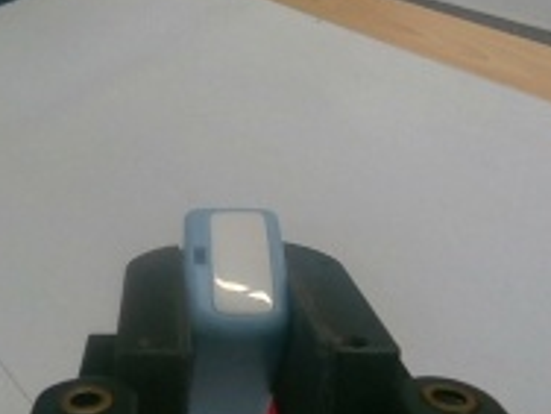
Locate a stamp with one point.
Answer:
(233,339)
